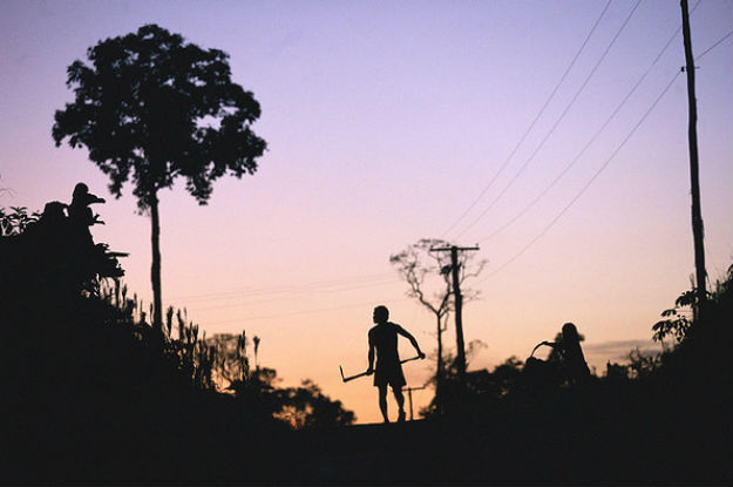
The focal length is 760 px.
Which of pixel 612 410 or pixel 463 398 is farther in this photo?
pixel 463 398

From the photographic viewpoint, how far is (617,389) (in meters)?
13.3

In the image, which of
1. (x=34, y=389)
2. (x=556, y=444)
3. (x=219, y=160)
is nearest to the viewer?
(x=34, y=389)

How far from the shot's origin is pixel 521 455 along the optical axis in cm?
909

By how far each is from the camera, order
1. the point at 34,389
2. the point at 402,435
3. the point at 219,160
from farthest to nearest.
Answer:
the point at 219,160 → the point at 402,435 → the point at 34,389

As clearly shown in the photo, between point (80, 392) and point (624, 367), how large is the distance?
12.6m

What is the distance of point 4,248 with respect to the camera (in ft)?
30.7

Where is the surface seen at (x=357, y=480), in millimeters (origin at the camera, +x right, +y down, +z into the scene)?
(-111, 2802, 9047)

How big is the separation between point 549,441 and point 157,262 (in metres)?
26.0

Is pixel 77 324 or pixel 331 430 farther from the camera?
pixel 331 430

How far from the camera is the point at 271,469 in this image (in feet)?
32.9

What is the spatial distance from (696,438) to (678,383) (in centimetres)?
402

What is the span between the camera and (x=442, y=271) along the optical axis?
2208 inches

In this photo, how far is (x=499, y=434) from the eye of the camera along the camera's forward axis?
35.1 ft

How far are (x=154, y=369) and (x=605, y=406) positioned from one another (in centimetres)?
649

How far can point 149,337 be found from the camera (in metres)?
10.7

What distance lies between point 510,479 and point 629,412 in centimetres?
316

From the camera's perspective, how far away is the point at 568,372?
15.0 meters

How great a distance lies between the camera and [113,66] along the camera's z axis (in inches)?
1378

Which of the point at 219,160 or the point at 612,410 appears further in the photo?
the point at 219,160

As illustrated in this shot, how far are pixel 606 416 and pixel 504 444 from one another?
1.59 meters

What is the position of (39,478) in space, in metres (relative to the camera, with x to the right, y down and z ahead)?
(-2.88, 2.06, 6.73)

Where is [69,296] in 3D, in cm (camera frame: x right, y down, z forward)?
(-362, 64, 932)
